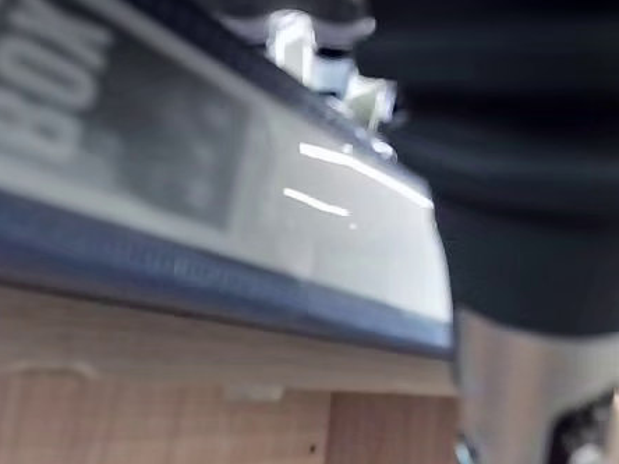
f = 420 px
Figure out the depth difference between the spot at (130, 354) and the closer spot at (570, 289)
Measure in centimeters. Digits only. 4.8
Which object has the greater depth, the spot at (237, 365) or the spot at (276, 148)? spot at (237, 365)
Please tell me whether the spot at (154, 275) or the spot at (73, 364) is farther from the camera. spot at (73, 364)
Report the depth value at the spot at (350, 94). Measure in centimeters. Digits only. 12.3
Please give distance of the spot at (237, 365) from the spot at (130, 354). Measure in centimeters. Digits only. 2.6
